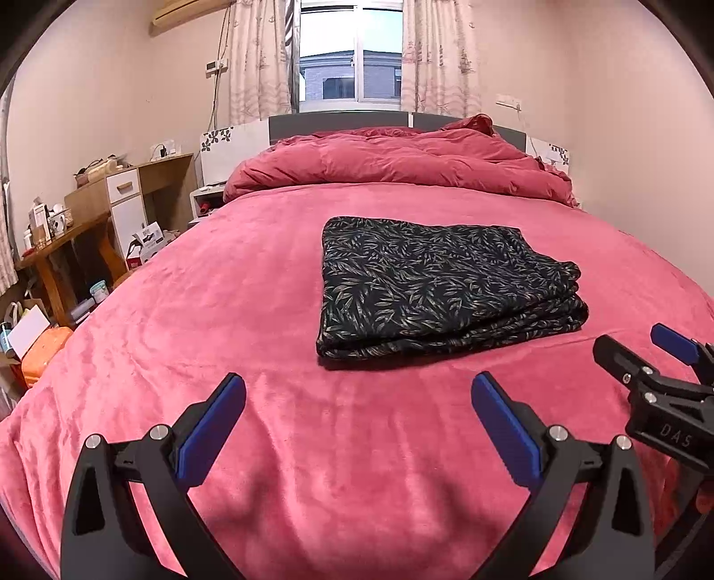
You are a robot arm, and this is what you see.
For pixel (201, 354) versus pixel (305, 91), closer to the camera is pixel (201, 354).
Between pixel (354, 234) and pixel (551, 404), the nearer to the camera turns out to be pixel (551, 404).
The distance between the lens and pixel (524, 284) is 243 mm.
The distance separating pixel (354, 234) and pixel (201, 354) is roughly 218 mm.
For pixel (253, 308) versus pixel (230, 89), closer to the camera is pixel (253, 308).
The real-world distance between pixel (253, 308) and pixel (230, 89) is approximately 1928 mm.
